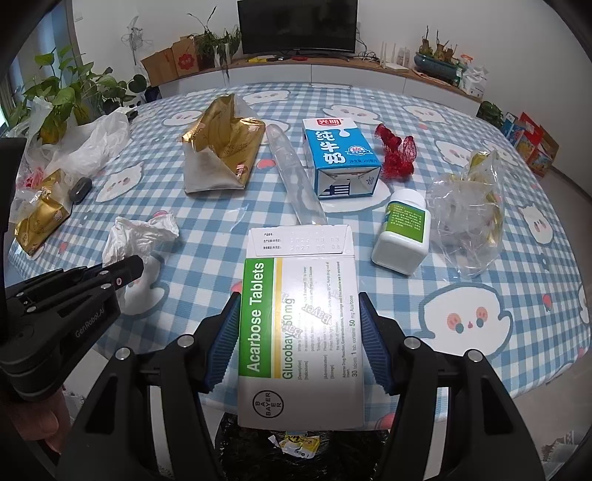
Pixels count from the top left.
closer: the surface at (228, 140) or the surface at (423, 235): the surface at (423, 235)
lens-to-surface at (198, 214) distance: 225 mm
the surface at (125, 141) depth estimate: 342 mm
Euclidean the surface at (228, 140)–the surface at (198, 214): 120 mm
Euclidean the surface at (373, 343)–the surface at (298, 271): 53 mm
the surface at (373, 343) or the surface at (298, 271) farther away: the surface at (298, 271)
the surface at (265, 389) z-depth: 89 mm
